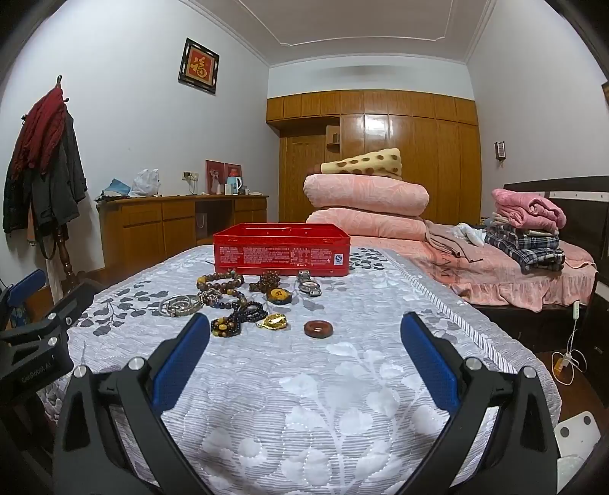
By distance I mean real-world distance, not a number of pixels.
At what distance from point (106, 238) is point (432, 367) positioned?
6.832 feet

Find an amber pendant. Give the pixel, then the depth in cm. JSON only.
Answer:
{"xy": [278, 296], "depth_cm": 30.6}

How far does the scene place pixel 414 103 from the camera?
2841mm

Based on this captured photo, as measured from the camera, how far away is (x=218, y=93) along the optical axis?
8.061ft

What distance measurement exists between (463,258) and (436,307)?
731 mm

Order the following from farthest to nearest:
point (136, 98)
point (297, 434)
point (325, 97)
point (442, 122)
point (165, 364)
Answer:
point (325, 97)
point (442, 122)
point (136, 98)
point (297, 434)
point (165, 364)

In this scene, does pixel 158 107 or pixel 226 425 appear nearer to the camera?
pixel 226 425

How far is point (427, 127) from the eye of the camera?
112.94 inches

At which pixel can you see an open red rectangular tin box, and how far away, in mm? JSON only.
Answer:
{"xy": [282, 249], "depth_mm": 397}

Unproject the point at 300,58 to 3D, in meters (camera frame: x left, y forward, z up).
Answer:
(0.093, 3.182, 3.459)

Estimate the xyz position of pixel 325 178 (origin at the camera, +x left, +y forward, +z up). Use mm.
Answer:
(-103, 1171, 368)

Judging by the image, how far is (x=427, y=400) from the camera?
0.12 metres

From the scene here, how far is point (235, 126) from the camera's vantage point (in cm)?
292.8

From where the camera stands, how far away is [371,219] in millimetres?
1118

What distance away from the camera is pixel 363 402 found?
13.0cm

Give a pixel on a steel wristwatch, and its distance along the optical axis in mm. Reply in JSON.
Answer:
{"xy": [310, 285], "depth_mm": 344}

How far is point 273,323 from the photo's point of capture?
238mm

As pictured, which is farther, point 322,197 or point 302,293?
point 322,197

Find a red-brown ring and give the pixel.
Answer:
(319, 327)

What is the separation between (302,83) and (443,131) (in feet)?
8.18

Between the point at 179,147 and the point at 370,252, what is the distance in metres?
2.43
